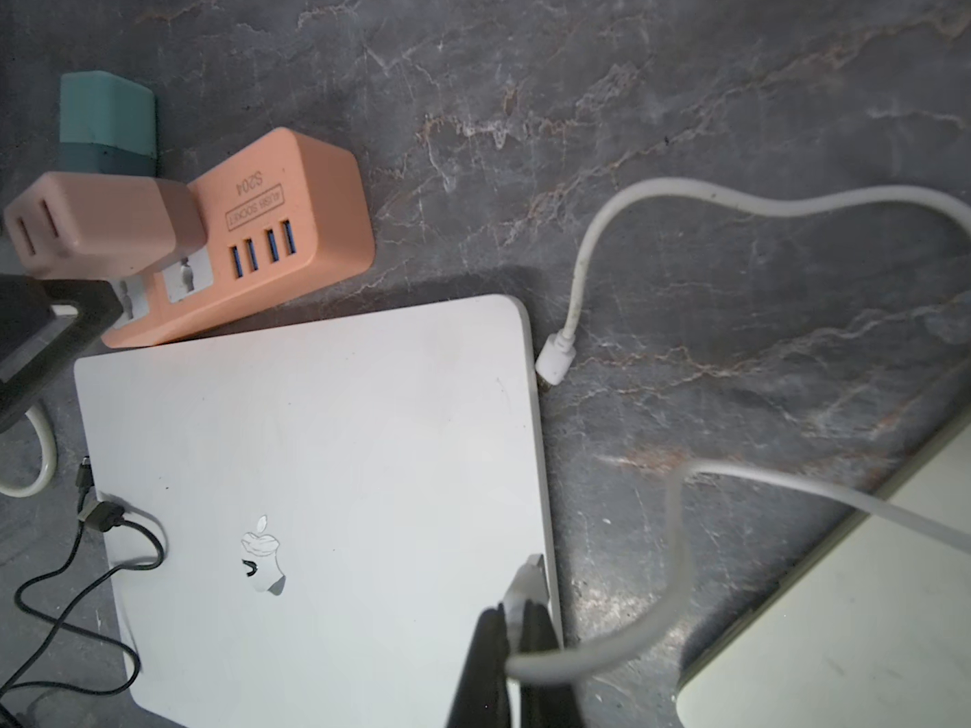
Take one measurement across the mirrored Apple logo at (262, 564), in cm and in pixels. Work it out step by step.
Real span ≈ 3.1 cm
Endpoints: (256, 528), (268, 592)
Span in the image = √((268 − 256)² + (592 − 528)²) = 65 px
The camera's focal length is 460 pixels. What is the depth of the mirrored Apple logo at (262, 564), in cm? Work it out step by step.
Depth = focal length × real span ÷ span in the image = 460 × 3.1 ÷ 65 = 21.9 cm
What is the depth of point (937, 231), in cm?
12.0
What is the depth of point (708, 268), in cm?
14.3
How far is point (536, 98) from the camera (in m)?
0.159
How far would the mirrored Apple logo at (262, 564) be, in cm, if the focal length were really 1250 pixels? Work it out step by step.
Depth = focal length × real span ÷ span in the image = 1250 × 3.1 ÷ 65 = 59.6 cm
